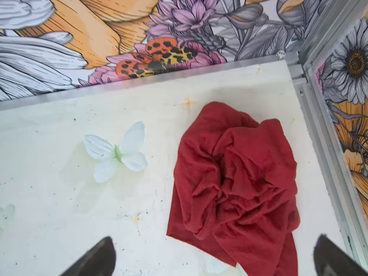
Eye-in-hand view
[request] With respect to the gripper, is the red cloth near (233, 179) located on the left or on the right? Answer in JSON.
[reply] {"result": "right"}
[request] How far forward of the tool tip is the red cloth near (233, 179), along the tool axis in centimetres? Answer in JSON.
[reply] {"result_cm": 14.8}
